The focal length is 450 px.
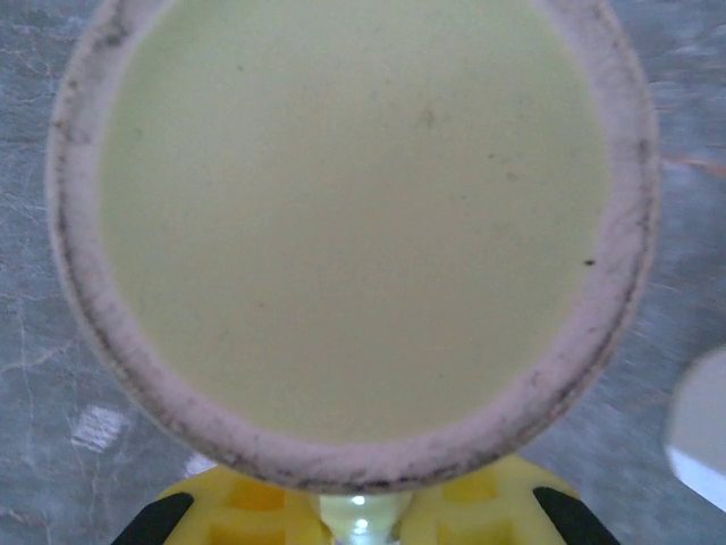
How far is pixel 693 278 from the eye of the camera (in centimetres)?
19.6

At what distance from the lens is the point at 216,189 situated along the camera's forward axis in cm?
6.2

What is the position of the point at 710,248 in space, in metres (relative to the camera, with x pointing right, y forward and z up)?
(0.156, 0.195, 0.011)

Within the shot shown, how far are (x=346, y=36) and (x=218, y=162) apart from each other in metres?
0.025

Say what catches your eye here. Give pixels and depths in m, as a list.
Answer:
- pale green mug (352, 227): 0.061 m

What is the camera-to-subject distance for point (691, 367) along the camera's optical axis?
0.201 meters

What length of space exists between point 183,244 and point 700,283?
223 mm

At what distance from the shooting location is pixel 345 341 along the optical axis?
59 millimetres

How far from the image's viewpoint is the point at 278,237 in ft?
0.200

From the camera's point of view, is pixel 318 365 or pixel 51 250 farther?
pixel 51 250

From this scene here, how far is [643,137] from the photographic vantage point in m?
0.060

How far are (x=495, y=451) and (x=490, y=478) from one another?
0.015 meters

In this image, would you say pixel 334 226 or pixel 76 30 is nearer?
pixel 334 226

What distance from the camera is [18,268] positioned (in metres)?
0.165

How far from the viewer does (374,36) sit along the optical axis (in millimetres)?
60

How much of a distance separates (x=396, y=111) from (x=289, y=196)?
0.018 metres

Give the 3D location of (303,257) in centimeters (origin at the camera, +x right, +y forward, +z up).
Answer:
(-0.7, 6.1, 0.2)
